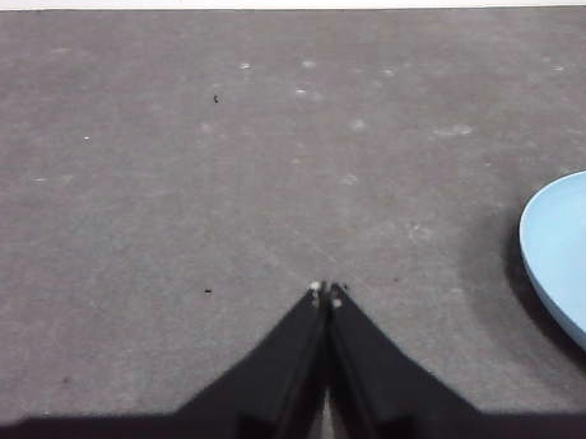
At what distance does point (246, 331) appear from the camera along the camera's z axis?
0.284 metres

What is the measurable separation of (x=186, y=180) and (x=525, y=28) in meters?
0.501

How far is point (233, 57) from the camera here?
0.588 meters

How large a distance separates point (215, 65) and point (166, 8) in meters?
0.205

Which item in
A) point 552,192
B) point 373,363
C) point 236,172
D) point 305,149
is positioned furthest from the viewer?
point 305,149

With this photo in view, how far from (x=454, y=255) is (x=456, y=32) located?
0.428m

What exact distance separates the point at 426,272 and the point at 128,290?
0.520ft

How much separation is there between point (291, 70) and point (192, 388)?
1.236 feet

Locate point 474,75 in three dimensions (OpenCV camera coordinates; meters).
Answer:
(0.179, -0.142, 0.556)

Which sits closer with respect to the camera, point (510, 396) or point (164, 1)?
point (510, 396)

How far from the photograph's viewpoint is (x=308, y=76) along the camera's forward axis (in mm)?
549

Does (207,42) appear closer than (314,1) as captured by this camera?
Yes

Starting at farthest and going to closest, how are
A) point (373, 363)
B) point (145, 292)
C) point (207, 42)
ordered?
point (207, 42), point (145, 292), point (373, 363)

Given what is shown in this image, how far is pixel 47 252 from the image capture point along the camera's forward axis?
1.086ft

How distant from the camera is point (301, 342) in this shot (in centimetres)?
10.1

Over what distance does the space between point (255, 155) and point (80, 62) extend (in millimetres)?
252

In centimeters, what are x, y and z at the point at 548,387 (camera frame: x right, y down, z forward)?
(11.4, 7.5, 25.7)

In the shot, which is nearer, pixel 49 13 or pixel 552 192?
pixel 552 192

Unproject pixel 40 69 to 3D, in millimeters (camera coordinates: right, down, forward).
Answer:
(-235, -141, 549)

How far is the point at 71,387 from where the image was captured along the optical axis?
10.19 inches

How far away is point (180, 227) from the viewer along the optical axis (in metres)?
0.351

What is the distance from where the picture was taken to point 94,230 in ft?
1.141

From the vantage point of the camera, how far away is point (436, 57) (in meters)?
0.598
